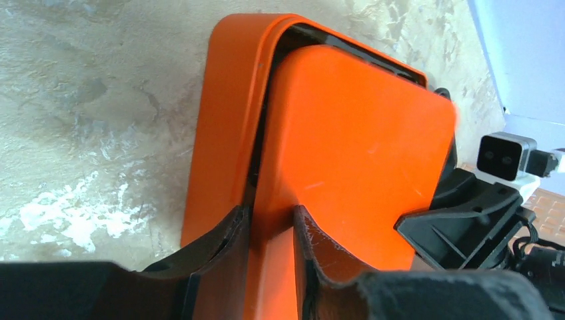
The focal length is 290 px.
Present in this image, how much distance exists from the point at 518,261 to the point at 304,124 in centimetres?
29.0

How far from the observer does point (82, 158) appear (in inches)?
5.93

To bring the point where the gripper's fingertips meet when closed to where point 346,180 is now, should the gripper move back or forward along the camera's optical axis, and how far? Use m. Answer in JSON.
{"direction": "forward", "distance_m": 0.021}

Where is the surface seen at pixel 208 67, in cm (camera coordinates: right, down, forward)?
(-4.8, -5.8, 17.3)

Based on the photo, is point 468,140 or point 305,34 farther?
point 468,140

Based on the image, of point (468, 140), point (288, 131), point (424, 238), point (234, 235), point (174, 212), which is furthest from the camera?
point (468, 140)

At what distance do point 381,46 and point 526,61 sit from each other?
41.0 centimetres

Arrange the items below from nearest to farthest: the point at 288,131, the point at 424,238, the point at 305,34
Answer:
1. the point at 288,131
2. the point at 305,34
3. the point at 424,238

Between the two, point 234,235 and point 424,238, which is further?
point 424,238

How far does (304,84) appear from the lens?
0.13 m

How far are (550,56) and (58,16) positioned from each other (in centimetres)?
64.2

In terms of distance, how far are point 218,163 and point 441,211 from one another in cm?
19.3

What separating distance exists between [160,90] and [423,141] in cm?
18.0

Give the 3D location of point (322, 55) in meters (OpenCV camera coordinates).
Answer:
(0.017, -0.051, 0.135)

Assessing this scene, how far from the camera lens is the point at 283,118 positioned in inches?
5.17

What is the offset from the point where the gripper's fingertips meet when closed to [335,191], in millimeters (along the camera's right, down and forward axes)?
(36, -9, 17)

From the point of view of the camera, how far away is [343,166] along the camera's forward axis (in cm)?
16.4

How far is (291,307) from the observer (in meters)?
0.16

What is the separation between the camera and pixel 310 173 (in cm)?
14.9

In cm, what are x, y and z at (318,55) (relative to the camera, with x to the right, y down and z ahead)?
(1.5, -5.0, 13.4)

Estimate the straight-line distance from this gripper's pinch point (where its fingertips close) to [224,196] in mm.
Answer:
28

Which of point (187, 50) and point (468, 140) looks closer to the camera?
point (187, 50)

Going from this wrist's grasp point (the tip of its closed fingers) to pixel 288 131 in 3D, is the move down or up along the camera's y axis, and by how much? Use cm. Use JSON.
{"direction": "up", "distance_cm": 4.0}

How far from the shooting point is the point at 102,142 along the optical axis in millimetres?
154

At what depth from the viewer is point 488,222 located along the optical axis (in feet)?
0.82

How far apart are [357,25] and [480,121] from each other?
0.50 metres

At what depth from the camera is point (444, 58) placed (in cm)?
38.9
